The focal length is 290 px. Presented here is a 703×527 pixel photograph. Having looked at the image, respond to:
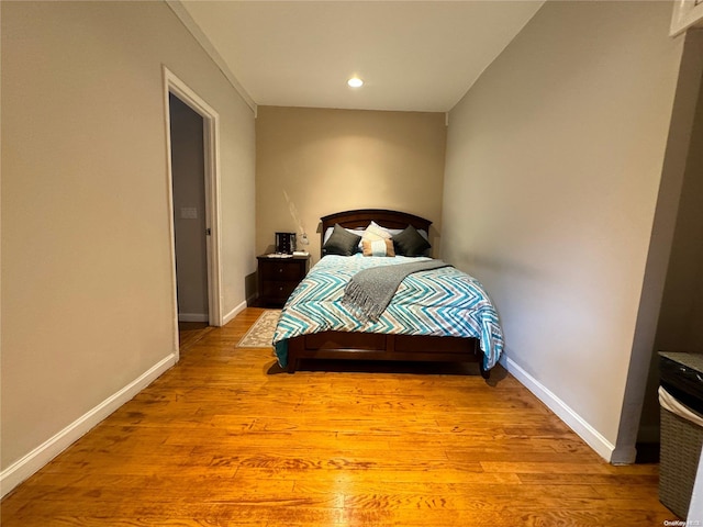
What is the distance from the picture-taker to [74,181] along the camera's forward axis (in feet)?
4.41

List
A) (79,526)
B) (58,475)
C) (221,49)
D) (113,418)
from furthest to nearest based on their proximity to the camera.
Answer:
(221,49), (113,418), (58,475), (79,526)

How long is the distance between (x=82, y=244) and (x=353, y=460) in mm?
1624

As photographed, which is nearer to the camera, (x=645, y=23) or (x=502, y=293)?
(x=645, y=23)

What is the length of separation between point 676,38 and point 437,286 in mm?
1577

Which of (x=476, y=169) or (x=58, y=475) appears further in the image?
(x=476, y=169)

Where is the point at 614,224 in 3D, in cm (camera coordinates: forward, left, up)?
(138, -123, 18)

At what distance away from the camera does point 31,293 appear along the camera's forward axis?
3.89ft

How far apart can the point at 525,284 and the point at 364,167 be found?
2711mm

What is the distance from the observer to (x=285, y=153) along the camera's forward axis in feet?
13.3

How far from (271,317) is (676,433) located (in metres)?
3.13

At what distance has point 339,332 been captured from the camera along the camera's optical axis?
2127mm

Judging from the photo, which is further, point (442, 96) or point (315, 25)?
point (442, 96)

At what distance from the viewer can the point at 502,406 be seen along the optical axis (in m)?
1.80

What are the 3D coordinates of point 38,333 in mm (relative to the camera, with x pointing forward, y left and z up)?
(1227, 1300, -290)

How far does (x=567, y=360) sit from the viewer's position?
167 centimetres

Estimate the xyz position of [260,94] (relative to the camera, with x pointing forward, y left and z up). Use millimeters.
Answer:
(3627, 1115, 2074)

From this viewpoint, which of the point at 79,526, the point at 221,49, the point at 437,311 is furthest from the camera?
the point at 221,49

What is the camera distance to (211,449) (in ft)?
4.56

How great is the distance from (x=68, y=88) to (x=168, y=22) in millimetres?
1073

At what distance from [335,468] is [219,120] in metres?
3.02

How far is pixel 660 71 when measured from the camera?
1.19 m

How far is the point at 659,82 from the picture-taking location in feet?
3.93
